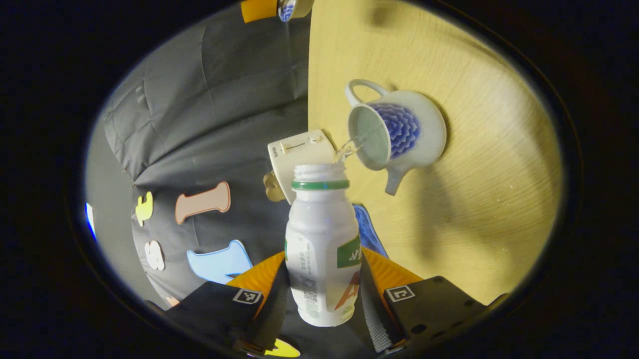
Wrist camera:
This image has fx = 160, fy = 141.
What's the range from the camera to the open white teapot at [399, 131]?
Around 10.1 cm.
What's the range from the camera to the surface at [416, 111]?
Around 10.0 cm.
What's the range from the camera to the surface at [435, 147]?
Around 10.8 cm.
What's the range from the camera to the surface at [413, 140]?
Around 10.5 cm.
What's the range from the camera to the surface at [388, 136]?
Around 10.1 cm.
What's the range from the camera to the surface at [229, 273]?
Around 41.0 cm.
